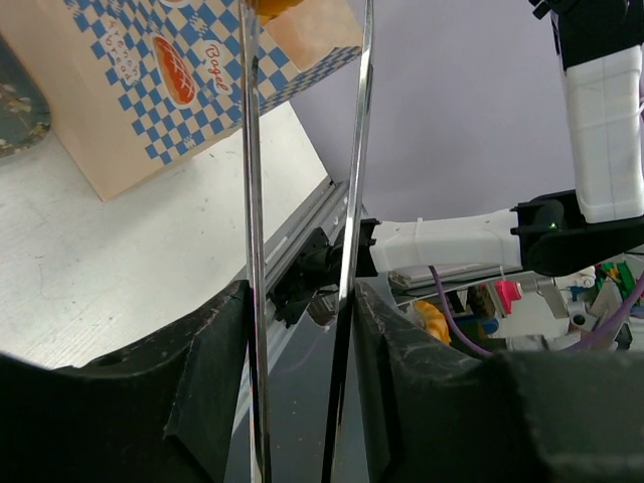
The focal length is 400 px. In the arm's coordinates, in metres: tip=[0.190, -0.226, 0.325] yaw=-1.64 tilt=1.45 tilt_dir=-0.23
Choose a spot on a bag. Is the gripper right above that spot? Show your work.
Bag: pixel (152, 91)
Where the gripper would land: (0, 372)
Error right in the picture ≈ -0.008 m (measured parallel to the ground, though from here the point appears right of the landing spot)
Error up in the picture ≈ 0.208 m
Picture right, in the arm's axes = (cos(yaw), sin(yaw)) = (cos(-1.64), sin(-1.64)) = (-0.069, -0.998)
Picture up, in the arm's axes = (-sin(yaw), cos(yaw)) = (0.998, -0.069)
Move = error right × picture right + error up × picture up = -0.008 × (-0.069, -0.998) + 0.208 × (0.998, -0.069) = (0.208, -0.006) m
New position = tip + move = (0.190, -0.226) + (0.208, -0.006) = (0.398, -0.232) m
Length of the move = √(0.208² + (-0.006)²) = 0.208 m
Lined up (within 0.02 m)? 0.208 ≥ 0.02, so no
